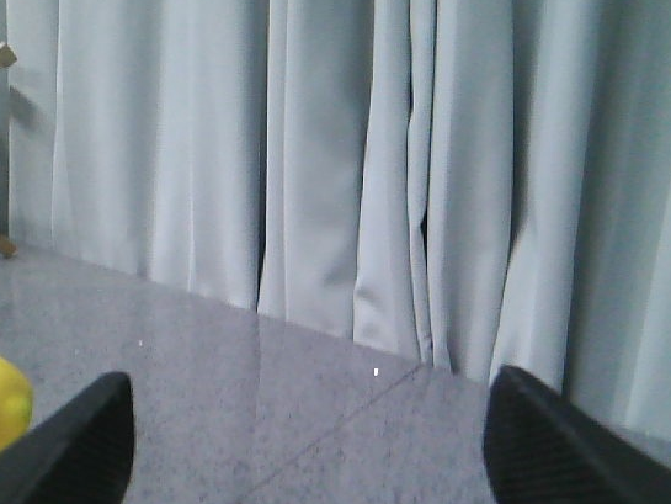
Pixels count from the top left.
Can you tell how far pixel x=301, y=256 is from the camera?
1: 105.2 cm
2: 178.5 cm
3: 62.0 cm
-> 3
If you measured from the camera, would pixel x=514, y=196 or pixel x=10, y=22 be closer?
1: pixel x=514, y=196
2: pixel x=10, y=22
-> 1
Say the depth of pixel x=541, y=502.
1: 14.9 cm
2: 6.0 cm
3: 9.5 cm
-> 3
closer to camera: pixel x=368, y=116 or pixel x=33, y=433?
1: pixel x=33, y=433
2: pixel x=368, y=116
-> 1
